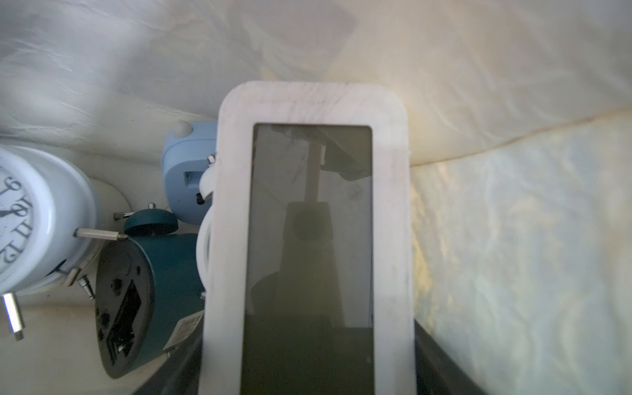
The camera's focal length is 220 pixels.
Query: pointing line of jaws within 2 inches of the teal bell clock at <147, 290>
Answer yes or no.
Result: No.
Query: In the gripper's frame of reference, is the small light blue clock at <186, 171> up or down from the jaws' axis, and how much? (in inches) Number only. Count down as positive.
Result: -1.2
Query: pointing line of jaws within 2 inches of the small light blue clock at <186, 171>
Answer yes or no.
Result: No.
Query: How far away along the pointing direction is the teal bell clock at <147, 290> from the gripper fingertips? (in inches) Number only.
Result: 1.3
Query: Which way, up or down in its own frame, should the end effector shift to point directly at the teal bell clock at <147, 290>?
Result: down
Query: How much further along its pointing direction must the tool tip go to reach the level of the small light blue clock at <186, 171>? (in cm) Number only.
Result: 8.6
